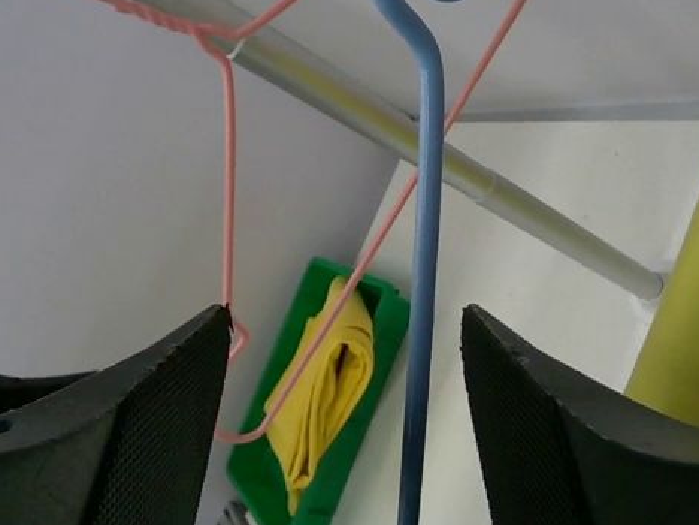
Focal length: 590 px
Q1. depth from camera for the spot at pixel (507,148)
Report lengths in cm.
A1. 75.2 cm

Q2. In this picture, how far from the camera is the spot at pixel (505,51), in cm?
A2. 63.1 cm

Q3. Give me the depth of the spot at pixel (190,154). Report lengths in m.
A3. 0.883 m

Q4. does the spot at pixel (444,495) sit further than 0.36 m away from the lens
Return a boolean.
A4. True

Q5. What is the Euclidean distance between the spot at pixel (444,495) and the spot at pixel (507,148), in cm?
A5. 42.6 cm

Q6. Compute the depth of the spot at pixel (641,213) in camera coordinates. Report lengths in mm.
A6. 560 mm

